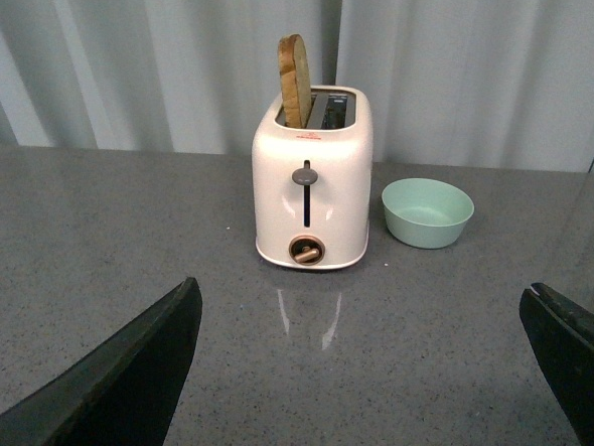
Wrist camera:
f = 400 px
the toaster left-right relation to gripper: left
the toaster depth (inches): 15.0
